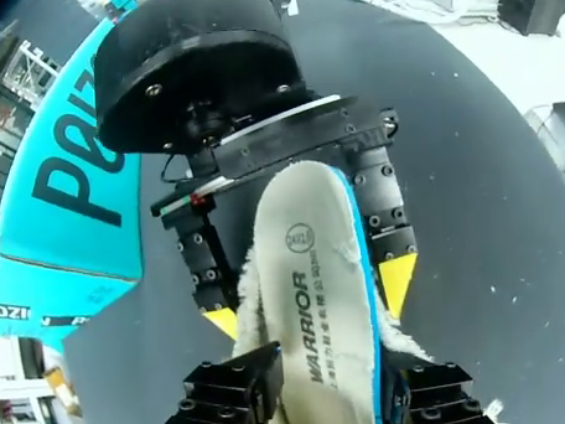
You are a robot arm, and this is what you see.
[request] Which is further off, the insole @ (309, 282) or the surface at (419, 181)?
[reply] surface at (419, 181)
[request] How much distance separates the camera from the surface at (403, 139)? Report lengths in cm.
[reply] 17.0
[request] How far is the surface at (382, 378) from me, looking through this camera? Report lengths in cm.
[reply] 7.5
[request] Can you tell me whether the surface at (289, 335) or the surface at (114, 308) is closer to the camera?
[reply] surface at (289, 335)
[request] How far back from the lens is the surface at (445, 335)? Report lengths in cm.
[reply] 12.0
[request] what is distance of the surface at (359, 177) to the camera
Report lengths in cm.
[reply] 11.5
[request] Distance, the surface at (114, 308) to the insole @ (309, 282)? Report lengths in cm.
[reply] 23.7
